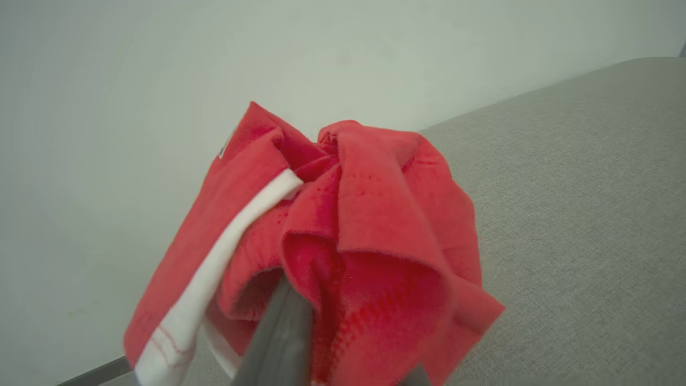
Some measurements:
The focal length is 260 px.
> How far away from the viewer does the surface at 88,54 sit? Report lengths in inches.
Roughly 10.3 in from the viewpoint.
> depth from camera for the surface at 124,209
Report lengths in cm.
37.2 cm or so.
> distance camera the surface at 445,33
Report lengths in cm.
37.5 cm.
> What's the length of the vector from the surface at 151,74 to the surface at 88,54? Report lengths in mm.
approx 60 mm
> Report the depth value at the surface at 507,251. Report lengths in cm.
About 18.3 cm.
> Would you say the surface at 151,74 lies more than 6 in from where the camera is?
Yep
